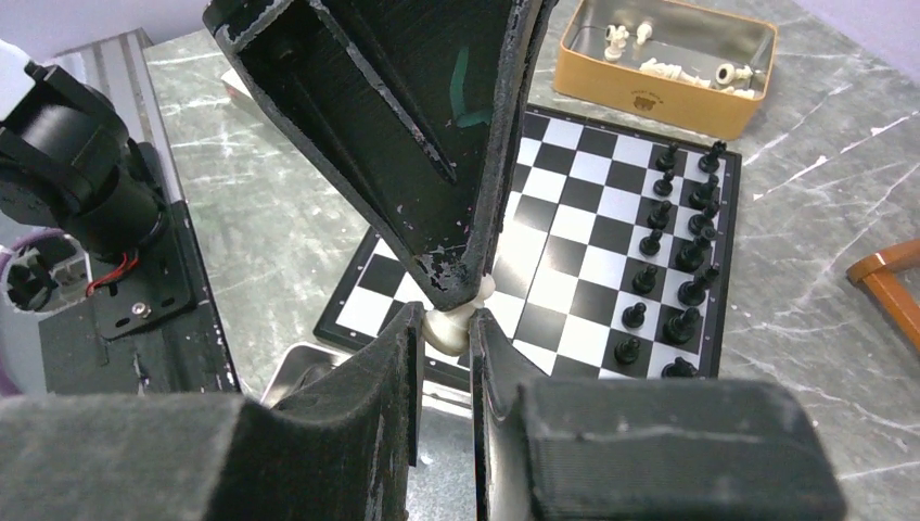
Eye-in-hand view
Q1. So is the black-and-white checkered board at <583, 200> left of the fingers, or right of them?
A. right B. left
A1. A

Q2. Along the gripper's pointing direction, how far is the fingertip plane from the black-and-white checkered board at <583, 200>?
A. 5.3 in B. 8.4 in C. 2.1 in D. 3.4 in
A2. B

